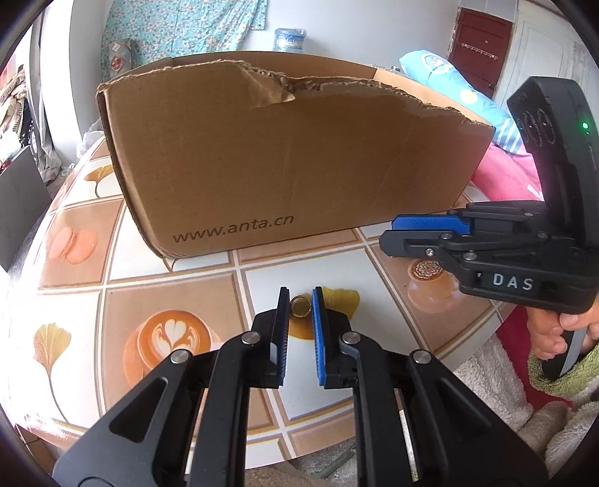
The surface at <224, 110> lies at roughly 7.8 cm from the camera.
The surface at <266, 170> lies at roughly 11.0 cm from the camera.
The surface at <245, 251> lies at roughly 15.0 cm from the camera.
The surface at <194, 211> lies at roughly 11.2 cm from the camera.
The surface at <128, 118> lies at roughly 6.2 cm from the camera.
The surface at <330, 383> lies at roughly 6.3 cm from the camera.
